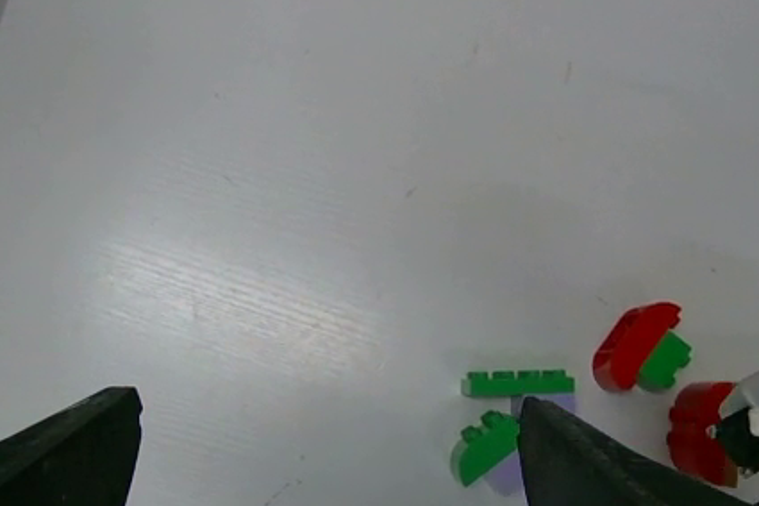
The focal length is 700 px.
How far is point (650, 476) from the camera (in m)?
0.096
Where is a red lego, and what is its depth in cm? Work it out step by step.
Position in the image: (617, 363)
Opposite edges: (602, 387), (659, 303)
Apparent size = sqrt((659 - 602)^2 + (387 - 303)^2) = 102 px
Physical size: about 6.2 cm
Distance = focal length * physical size / apparent size = 700 * 6.2 / 102 = 42.5 cm
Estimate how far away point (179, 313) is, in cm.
44.9
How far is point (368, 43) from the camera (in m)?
0.465
